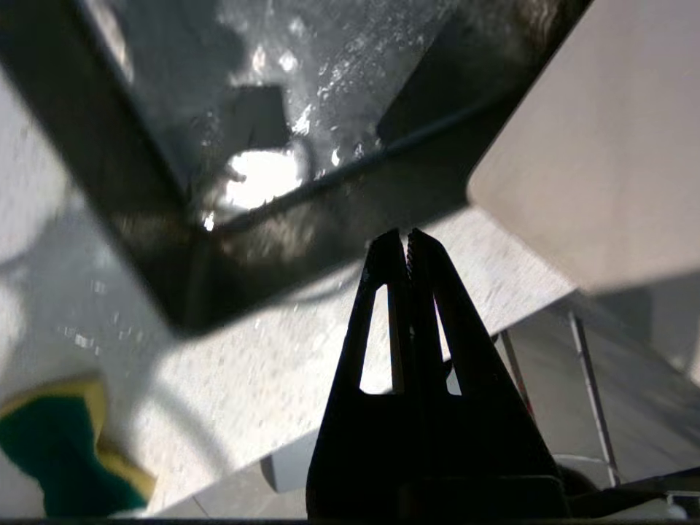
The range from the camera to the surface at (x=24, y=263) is 267mm.
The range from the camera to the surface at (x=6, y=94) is 246mm.
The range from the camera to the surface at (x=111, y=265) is 279mm.
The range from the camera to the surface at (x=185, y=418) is 312mm.
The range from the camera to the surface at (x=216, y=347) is 304mm.
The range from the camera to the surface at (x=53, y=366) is 285mm.
